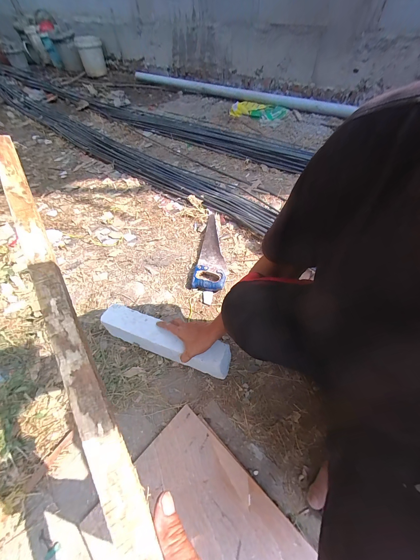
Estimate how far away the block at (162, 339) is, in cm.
64.0
